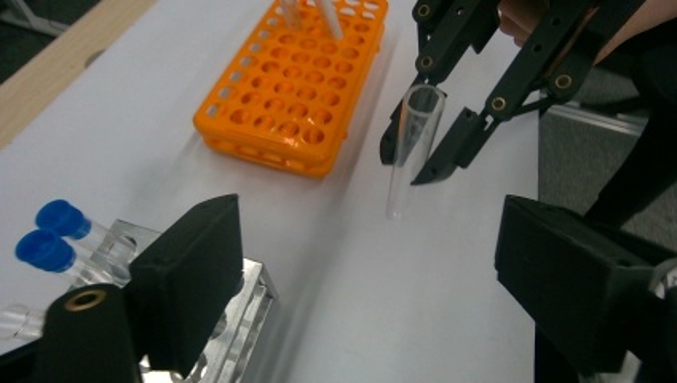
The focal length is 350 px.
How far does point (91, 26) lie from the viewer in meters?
0.46

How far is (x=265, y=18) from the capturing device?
36.8 cm

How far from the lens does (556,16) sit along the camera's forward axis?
0.400 feet

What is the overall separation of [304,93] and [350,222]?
0.416 ft

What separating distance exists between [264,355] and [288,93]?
0.713ft

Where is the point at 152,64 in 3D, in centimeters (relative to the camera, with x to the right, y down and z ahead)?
(-21.4, -14.6, 39.6)

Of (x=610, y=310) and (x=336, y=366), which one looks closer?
(x=610, y=310)

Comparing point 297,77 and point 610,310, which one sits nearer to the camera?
point 610,310

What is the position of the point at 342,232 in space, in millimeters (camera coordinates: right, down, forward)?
(3, 35, 300)

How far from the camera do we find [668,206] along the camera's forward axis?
1.09 metres

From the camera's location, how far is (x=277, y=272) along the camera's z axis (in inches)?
11.03

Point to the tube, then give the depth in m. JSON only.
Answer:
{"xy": [411, 144], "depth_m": 0.146}

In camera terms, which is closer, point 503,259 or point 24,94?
point 503,259

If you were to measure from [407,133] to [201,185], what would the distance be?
233 mm

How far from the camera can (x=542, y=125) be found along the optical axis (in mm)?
1215

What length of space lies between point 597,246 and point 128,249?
230mm

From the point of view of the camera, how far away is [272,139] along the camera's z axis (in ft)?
0.94

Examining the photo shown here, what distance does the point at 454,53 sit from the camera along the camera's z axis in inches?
6.03
